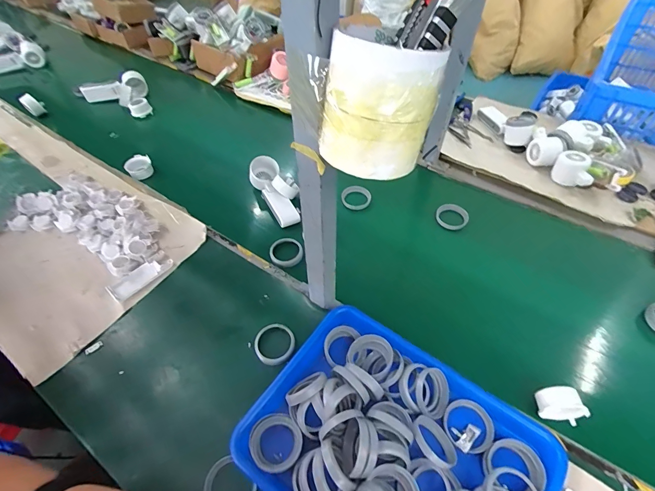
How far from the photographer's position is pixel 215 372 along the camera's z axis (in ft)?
1.68

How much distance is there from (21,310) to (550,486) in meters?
0.83

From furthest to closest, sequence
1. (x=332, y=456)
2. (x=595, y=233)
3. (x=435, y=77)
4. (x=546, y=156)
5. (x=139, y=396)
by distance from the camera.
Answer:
(x=546, y=156) → (x=595, y=233) → (x=139, y=396) → (x=332, y=456) → (x=435, y=77)

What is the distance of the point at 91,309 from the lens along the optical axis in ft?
1.92

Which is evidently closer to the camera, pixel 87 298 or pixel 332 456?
pixel 332 456

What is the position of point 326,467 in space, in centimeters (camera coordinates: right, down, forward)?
(-0.1, 24.8, 38.7)

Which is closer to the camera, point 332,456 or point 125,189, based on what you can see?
point 332,456

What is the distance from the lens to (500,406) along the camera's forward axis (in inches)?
17.56

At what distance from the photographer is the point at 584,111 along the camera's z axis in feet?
2.97

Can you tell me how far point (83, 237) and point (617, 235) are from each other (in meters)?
1.01

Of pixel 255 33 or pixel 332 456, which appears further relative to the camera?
pixel 255 33

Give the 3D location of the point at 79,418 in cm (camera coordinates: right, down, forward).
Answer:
(-34.2, 23.8, 47.5)

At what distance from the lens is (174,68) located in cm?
125.2

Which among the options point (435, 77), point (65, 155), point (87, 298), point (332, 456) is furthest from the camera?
point (65, 155)

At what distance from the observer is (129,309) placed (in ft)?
1.89

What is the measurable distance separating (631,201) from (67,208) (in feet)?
3.78

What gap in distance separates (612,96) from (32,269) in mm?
1333

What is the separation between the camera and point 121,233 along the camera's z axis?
657 millimetres

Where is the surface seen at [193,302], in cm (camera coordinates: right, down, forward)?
(-22.7, 9.7, 58.5)

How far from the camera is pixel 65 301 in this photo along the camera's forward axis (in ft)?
1.97

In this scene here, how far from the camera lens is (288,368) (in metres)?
0.47

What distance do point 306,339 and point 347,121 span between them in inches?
13.35

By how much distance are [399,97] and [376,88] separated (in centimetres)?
1.7
